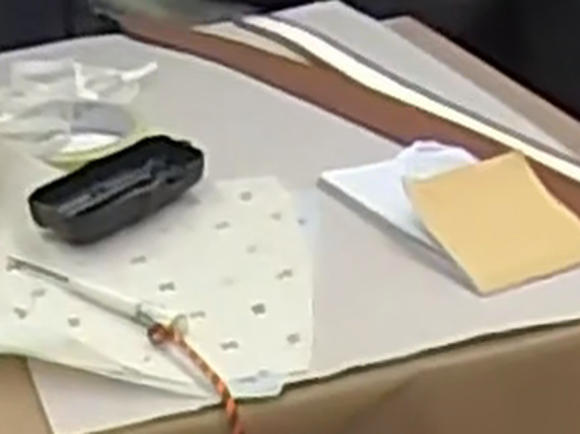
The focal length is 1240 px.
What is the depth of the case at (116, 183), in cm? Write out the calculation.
Edge pixels: (41, 228), (200, 148)
True size: about 10.9 cm
Size in the image = sqrt((200 - 41)^2 + (228 - 148)^2) = 178 px
Depth = focal length * true size / size in the image = 1240 * 10.9 / 178 = 75.9 cm
